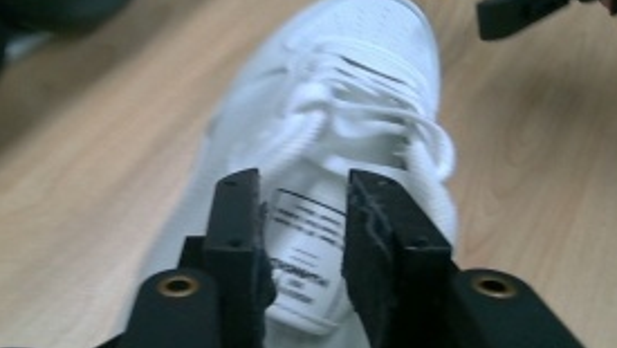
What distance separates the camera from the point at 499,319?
6.7 centimetres

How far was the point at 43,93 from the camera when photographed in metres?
0.236

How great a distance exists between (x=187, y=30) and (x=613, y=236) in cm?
28.0

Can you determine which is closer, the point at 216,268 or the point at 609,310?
the point at 216,268

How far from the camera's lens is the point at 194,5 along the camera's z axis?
30.1 cm

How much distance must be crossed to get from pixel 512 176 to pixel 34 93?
0.891 ft

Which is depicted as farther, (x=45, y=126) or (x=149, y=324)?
(x=45, y=126)

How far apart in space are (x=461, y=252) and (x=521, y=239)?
0.138 feet

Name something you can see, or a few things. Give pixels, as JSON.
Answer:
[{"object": "labelled tongue", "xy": [301, 261]}]

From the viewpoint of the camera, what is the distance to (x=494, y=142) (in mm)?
317

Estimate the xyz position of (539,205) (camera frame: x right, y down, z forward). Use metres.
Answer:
(0.134, 0.019, 0.299)

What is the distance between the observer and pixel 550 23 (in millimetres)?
406

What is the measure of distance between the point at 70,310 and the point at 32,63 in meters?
0.135

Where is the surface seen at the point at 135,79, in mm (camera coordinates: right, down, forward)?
(-94, -51, 258)

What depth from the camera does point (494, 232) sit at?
10.96 inches

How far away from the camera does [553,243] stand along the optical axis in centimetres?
28.7

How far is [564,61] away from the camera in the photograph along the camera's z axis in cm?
38.5

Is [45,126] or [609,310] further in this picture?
[609,310]
